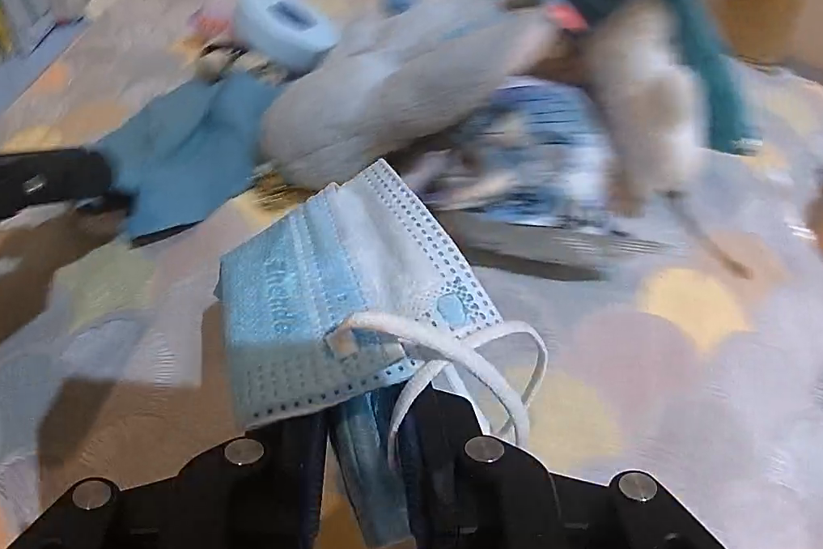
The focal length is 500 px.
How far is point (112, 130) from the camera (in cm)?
27.6
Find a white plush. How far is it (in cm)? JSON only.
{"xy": [652, 99], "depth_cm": 17.9}
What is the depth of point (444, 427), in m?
0.084
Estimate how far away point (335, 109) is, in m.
0.191
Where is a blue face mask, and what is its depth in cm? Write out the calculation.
Location: (355, 296)
Edges: (224, 335), (488, 297)
Size in the image = sqrt((488 - 224)**2 + (335 - 297)**2) = 267 px
True size ~ 5.9 cm
Depth = focal length * true size / size in the image = 500 * 5.9 / 267 = 11.0 cm
